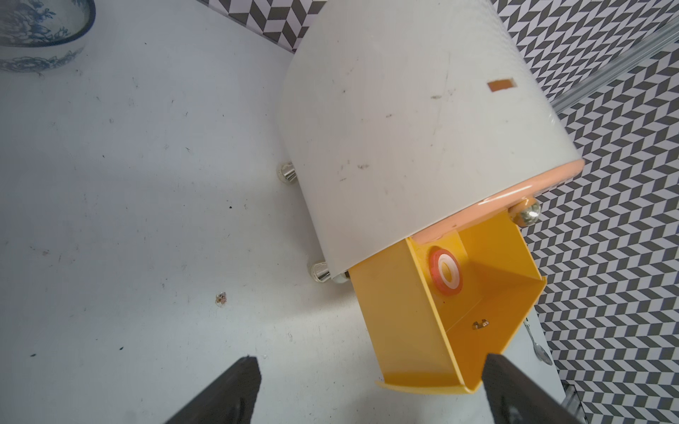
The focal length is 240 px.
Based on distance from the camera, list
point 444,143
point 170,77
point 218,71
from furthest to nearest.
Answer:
point 218,71 → point 170,77 → point 444,143

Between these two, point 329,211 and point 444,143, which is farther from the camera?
point 329,211

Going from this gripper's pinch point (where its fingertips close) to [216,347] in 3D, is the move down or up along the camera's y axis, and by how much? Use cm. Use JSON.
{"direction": "down", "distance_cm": 5.4}

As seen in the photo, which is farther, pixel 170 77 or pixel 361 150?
pixel 170 77

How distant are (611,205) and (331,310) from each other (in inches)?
30.14

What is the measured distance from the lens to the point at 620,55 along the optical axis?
1.895 ft

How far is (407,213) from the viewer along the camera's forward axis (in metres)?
0.147

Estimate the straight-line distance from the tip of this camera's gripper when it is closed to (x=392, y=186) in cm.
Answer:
9.4

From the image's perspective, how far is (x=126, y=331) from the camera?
0.181 metres

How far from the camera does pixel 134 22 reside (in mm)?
264

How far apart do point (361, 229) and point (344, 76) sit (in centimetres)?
10.2

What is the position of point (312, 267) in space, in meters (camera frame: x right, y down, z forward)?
(-0.051, 0.052, 0.292)

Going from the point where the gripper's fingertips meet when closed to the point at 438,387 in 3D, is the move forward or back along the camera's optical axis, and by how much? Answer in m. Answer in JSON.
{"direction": "forward", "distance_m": 0.057}

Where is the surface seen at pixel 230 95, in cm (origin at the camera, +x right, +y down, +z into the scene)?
(-15.9, -15.3, 30.6)

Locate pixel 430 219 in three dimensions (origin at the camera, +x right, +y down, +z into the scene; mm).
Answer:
(45, -2, 140)

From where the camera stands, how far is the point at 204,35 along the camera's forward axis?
312 millimetres

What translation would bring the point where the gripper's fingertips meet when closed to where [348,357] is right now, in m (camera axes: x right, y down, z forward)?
(-0.007, 0.101, 0.190)

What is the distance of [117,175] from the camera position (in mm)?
210

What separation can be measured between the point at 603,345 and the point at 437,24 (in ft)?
2.785

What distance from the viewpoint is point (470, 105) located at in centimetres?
14.0

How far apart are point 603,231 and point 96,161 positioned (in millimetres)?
961

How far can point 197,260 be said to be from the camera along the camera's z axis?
0.225 m

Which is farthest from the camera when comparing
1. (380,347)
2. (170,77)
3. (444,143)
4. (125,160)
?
(170,77)

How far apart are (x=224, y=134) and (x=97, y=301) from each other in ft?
0.625

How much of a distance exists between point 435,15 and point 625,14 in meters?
0.668

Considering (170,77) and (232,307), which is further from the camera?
(170,77)

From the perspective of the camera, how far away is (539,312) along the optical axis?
71.2 centimetres
